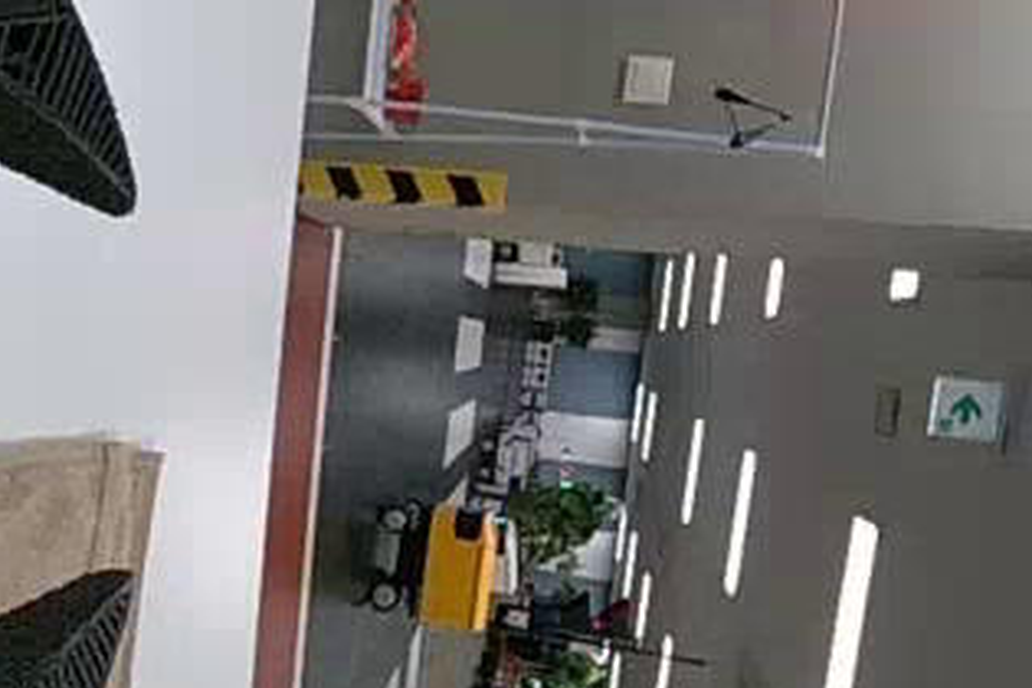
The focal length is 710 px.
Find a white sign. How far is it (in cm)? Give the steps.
Position in the image: (964, 417)
Endpoints: (965, 437), (970, 381)
Span in pixels = √((970 - 965)² + (437 - 381)²) = 56 px
Actual span ≈ 20.9 cm
Depth = focal length × actual span / span in pixels = 710 × 20.9 / 56 = 265.0 cm
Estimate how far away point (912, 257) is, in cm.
224.8
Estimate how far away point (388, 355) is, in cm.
422.2
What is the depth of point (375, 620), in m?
4.676
